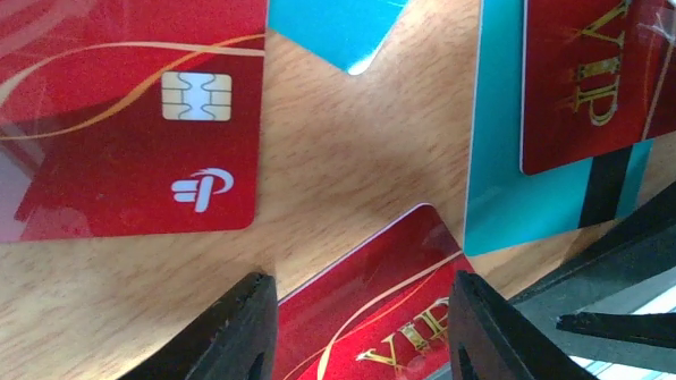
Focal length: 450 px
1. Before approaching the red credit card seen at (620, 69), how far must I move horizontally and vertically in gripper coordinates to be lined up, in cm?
Aligning the claw with the red credit card seen at (620, 69) in the end effector's frame takes 5.8 centimetres to the right and 4.3 centimetres up.
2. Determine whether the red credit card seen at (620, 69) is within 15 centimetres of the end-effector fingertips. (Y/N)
Y
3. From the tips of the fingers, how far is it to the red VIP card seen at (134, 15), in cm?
Measured from the fingertips, the red VIP card seen at (134, 15) is 6.9 centimetres away.
